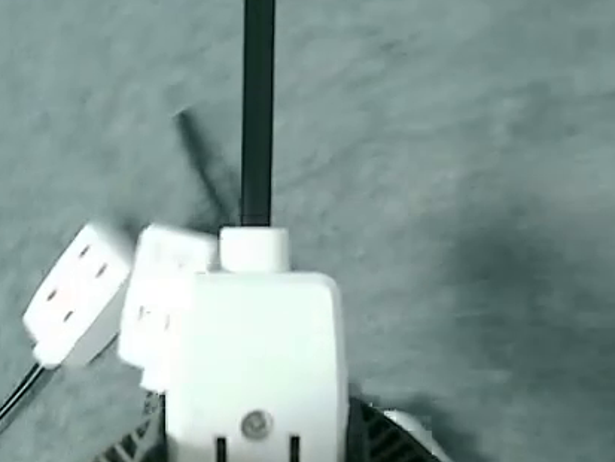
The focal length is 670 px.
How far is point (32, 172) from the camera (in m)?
0.324
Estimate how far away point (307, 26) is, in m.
0.245
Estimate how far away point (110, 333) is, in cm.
26.8
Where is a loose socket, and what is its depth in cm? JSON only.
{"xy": [75, 294], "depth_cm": 26.4}
